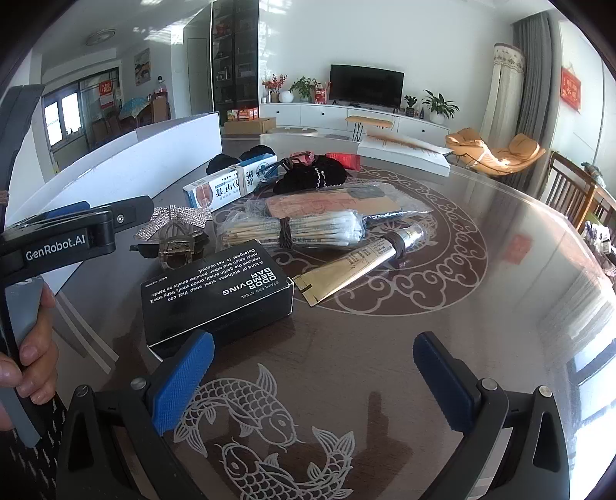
> How far back from the lens is the spot at pixel [295, 102] (metres)?
The spot at pixel [295, 102] sits 2.52 meters from the camera.
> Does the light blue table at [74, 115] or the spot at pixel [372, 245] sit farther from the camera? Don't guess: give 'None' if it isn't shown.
None
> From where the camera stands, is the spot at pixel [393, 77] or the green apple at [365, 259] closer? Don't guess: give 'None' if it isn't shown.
None
> How far away from the viewer does the table at [385, 346] sit (metres)? Don't guess: give 'None' if it isn't shown.
The estimated depth of the table at [385, 346] from the camera is 0.16 meters.
